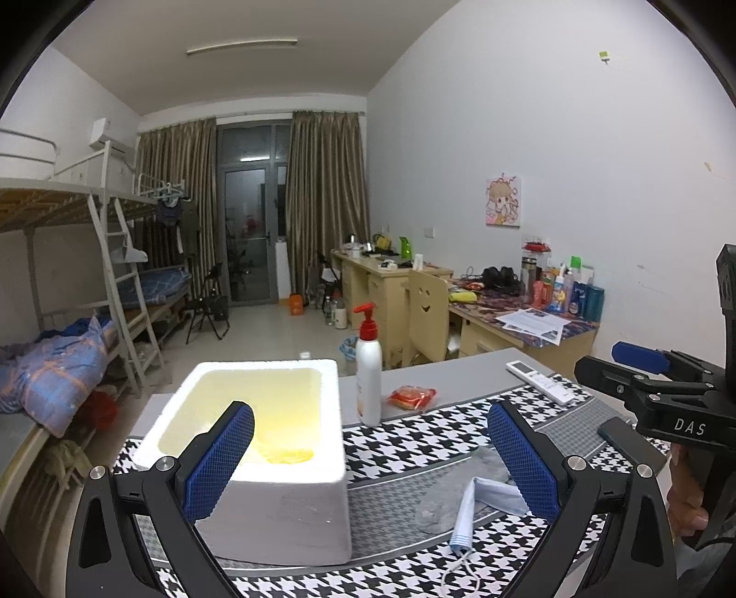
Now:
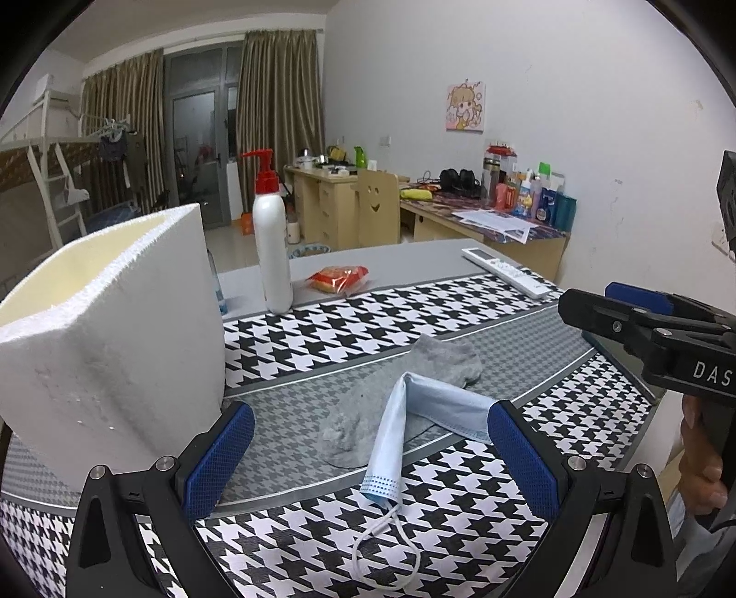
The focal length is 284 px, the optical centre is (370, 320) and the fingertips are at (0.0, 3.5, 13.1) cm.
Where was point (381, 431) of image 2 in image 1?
[461, 510]
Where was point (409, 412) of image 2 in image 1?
[475, 499]
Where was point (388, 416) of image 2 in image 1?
[465, 501]
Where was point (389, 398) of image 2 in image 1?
[465, 492]
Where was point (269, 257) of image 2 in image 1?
[369, 388]
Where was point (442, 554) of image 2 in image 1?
[491, 580]
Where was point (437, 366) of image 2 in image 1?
[489, 468]
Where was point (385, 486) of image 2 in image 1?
[465, 540]
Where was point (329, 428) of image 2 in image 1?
[426, 510]
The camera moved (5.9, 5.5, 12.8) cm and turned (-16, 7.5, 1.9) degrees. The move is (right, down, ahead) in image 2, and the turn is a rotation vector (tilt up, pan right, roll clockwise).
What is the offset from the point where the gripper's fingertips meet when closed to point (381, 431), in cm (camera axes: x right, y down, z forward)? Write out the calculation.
Same point in image 1: (461, 510)
Lens distortion: too large to triangulate
Depth ≈ 16.7 cm
Right of the camera ≈ 0.6 cm
Down from the camera ≈ 6.9 cm
From the fingertips = (right, down, depth) − fingertips = (0.6, 6.9, 16.7) − (0.0, 3.5, 13.1) = (0.6, 3.4, 3.6) cm
Between the fingers? no
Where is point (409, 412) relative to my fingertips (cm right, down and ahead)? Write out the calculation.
Same point in image 1: (475, 499)
Lens distortion: too large to triangulate
Depth ≈ 22.0 cm
Right of the camera ≈ 3.1 cm
Down from the camera ≈ 7.4 cm
From the fingertips = (right, down, depth) − fingertips = (3.1, 7.4, 22.0) − (0.0, 3.5, 13.1) = (3.1, 3.9, 8.9) cm
Between the fingers? no
